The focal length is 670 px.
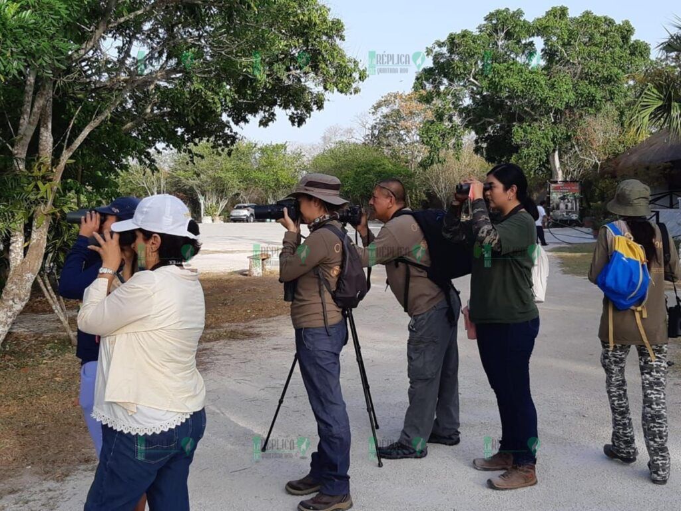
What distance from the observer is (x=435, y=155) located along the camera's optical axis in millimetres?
33627

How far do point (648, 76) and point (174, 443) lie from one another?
14530mm

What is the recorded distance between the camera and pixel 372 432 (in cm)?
438

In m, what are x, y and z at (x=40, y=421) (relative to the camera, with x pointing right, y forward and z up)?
(-2.31, 5.14, -1.28)

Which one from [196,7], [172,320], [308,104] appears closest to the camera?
[172,320]

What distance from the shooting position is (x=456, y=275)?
169 inches

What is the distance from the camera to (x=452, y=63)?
3228cm

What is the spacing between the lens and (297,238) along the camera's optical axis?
148 inches

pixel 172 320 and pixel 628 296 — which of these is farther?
pixel 628 296

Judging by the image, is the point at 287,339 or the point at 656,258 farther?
the point at 287,339

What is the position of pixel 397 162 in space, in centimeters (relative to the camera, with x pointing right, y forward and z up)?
(465, 5410, 756)

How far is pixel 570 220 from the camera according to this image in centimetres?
3030

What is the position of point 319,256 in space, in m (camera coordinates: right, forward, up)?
(-0.11, 3.65, 0.00)

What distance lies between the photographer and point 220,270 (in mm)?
16217

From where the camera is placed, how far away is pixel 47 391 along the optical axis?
19.5 ft

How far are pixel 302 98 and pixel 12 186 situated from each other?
5928 millimetres

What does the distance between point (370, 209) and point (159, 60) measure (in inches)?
217

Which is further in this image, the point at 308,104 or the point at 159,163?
the point at 159,163

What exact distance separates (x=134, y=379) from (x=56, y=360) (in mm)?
5227

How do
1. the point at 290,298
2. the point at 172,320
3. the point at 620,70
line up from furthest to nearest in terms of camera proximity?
1. the point at 620,70
2. the point at 290,298
3. the point at 172,320

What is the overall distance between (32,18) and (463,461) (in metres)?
4.27

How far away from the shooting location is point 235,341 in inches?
319

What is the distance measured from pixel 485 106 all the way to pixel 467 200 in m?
30.8
